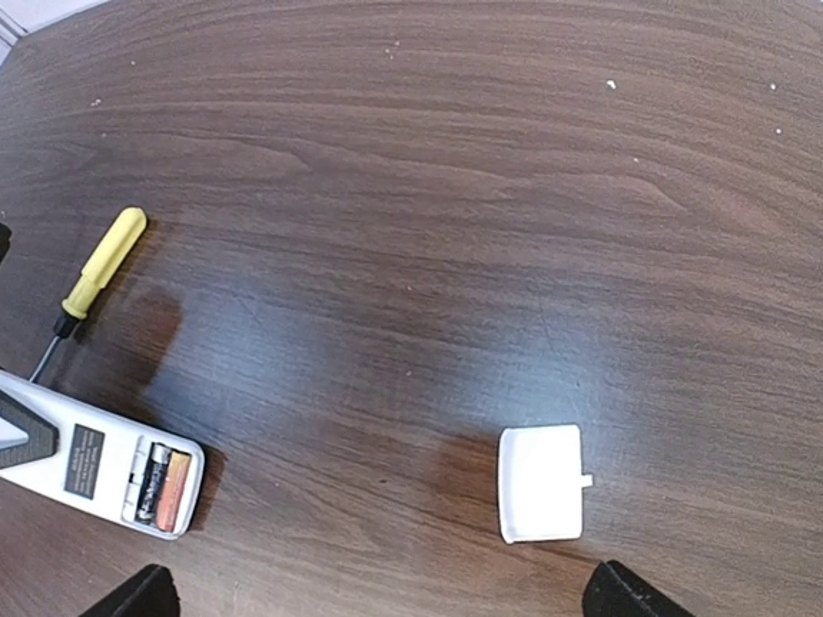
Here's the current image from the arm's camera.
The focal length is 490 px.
Could a small leftward step, from the camera's view, help line the gripper up with the orange-copper battery located at (169, 504)?
yes
If this photo were mirrored left to right, would the orange-copper battery located at (169, 504) end up on the left half?
no
